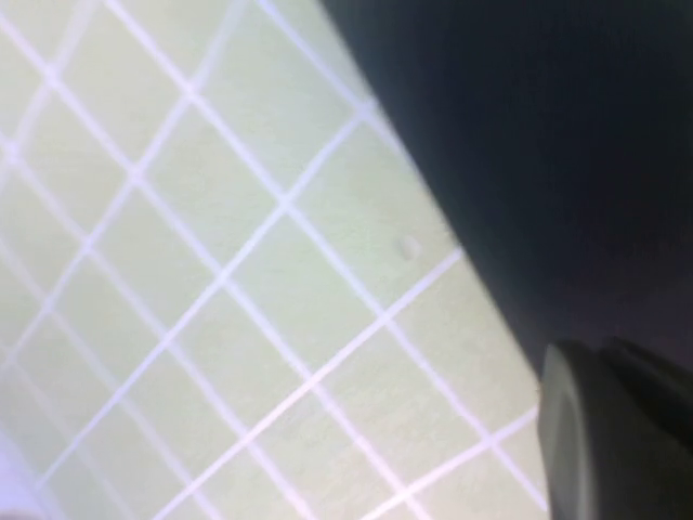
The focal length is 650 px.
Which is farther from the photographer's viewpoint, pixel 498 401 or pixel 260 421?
pixel 260 421

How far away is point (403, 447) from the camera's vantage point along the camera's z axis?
0.219 m

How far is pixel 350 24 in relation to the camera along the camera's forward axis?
0.657ft

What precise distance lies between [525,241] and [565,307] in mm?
22

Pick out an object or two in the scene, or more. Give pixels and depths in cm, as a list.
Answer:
- black lid (540, 130): 18.0 cm

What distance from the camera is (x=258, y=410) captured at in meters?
0.247

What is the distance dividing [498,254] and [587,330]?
32mm

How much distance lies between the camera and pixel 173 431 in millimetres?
273

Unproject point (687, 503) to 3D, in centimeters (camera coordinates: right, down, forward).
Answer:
(3.5, 2.3, 6.8)

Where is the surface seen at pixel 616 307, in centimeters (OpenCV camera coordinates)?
(7.5, 0.9, 18.1)

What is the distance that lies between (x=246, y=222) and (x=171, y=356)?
0.229 ft

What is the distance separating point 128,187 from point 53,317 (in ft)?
0.262

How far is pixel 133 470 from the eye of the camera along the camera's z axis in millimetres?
290

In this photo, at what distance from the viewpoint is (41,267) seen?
294 mm

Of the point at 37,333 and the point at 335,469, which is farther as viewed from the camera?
the point at 37,333

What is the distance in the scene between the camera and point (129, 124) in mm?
252

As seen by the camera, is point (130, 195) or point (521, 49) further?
point (130, 195)

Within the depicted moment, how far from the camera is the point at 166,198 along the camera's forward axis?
9.89 inches
